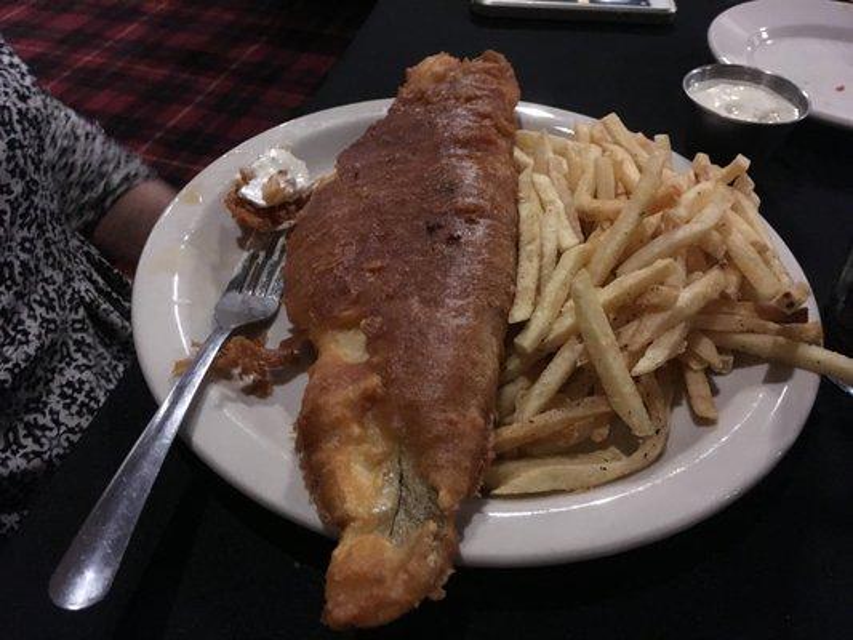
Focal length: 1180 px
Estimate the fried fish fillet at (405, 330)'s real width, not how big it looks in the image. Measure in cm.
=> 8.6
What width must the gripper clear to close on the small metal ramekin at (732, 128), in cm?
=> 6.5
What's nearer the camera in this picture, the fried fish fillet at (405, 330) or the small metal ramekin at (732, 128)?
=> fried fish fillet
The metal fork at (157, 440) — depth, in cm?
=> 44.7
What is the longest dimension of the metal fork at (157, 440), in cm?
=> 16.4
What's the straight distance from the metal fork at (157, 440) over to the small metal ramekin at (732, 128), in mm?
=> 353
